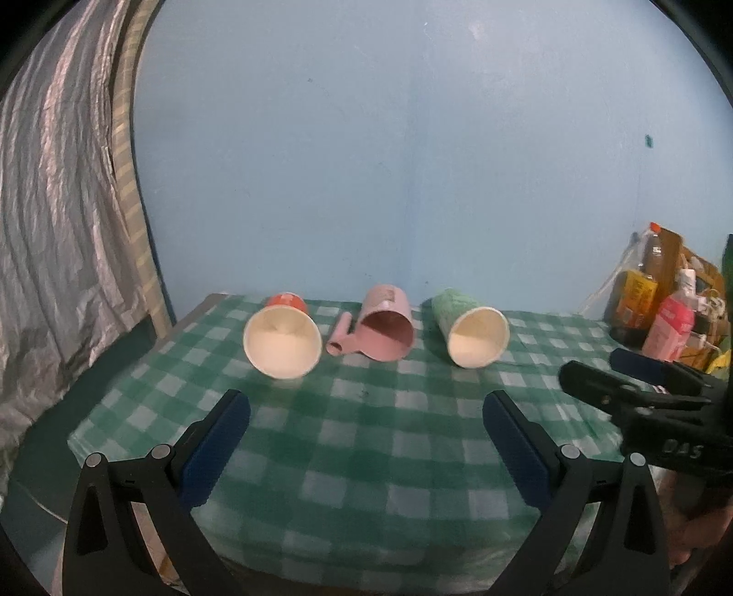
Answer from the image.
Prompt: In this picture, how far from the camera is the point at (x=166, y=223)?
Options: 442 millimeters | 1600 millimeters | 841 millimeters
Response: 442 millimeters

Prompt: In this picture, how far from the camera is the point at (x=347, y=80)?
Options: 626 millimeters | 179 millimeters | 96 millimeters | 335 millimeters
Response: 335 millimeters

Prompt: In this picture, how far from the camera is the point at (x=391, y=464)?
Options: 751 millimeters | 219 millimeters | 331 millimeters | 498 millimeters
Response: 219 millimeters

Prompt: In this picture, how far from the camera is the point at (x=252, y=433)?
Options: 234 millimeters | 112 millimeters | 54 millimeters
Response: 234 millimeters

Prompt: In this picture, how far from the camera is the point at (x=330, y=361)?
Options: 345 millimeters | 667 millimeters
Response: 345 millimeters

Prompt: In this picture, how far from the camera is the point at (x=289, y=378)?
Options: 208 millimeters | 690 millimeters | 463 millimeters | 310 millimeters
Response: 310 millimeters

